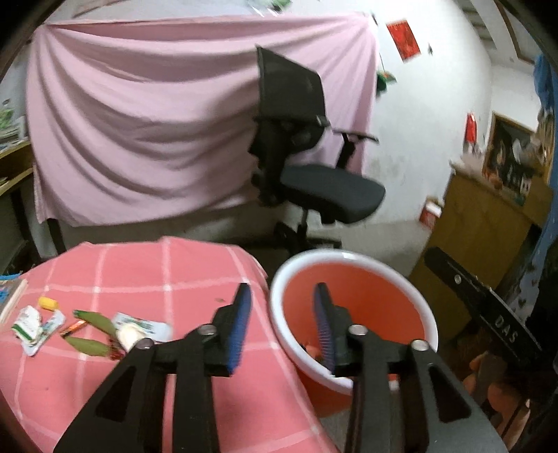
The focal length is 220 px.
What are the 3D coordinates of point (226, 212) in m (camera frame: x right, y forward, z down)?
(-0.285, 1.111, -0.121)

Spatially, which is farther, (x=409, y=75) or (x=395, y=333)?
(x=409, y=75)

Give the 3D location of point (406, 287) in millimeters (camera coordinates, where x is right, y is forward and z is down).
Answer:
(237, 344, 99)

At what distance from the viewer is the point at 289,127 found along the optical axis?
51.5 centimetres

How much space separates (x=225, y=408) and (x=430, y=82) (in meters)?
2.167

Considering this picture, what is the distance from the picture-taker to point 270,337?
0.703 feet

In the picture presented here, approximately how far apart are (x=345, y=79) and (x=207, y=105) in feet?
2.405

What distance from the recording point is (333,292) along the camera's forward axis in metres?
0.401

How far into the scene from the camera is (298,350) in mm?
205

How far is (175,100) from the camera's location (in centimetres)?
67.1

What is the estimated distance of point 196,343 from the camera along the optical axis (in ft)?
0.210

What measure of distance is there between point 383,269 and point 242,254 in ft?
0.882

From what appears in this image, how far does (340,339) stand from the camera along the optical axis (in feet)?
0.232

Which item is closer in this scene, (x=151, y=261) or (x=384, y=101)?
(x=151, y=261)

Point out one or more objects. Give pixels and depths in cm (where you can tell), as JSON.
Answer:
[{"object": "black office chair", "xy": [314, 174], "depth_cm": 77.4}, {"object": "hanging pink sheet", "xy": [157, 122], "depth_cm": 66.8}, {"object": "wooden cabinet", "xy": [481, 223]}, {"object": "yellow cap", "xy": [48, 303]}, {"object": "white wad", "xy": [130, 336], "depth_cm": 15.1}, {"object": "pink checked cloth", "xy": [139, 272], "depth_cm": 24.0}]

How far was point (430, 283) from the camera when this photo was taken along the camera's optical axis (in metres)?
0.751

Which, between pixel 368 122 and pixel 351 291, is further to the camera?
pixel 368 122

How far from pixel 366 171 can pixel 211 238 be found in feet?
3.597
